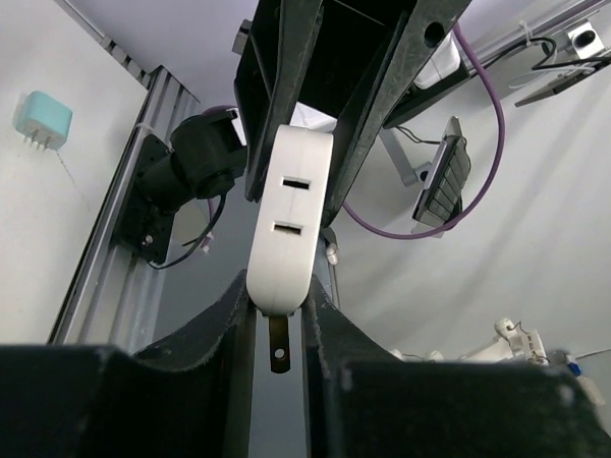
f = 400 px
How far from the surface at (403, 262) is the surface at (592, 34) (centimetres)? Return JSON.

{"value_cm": 78.3}

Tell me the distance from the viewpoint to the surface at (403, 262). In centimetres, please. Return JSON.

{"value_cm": 129.1}

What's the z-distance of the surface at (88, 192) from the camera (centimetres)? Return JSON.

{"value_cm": 43.7}

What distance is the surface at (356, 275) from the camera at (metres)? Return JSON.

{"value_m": 1.328}

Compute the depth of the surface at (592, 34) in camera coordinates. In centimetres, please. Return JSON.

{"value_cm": 64.9}

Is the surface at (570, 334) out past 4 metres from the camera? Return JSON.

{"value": false}

